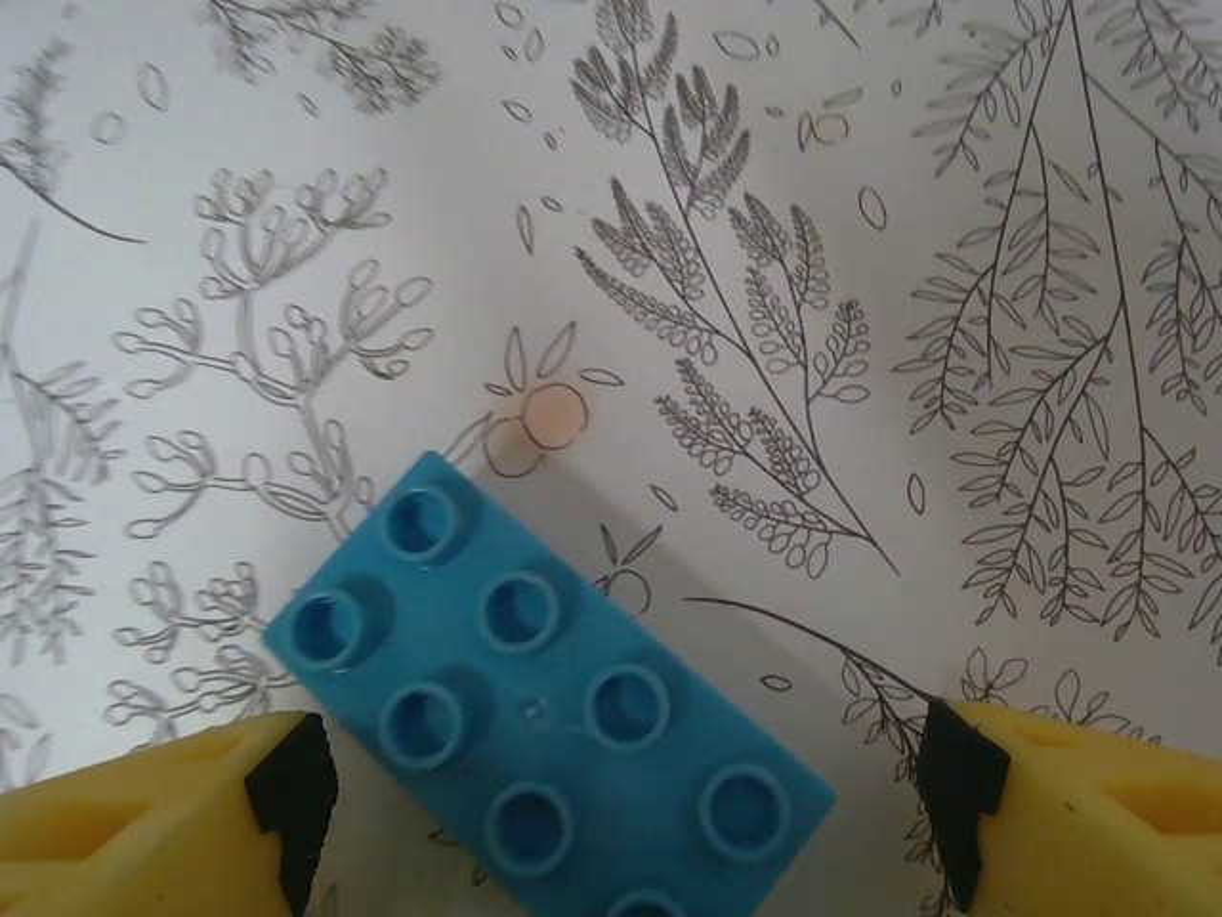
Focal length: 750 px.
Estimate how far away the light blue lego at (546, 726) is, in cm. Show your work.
True size ~ 3.1 cm
Endpoints: (454, 836), (635, 621)
Apparent size = sqrt((635 - 454)**2 + (836 - 621)**2) = 281 px
Distance = focal length * true size / apparent size = 750 * 3.1 / 281 = 8.3 cm
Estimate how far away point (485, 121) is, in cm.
13.1
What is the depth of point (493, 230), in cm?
12.5
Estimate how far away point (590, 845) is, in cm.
8.1
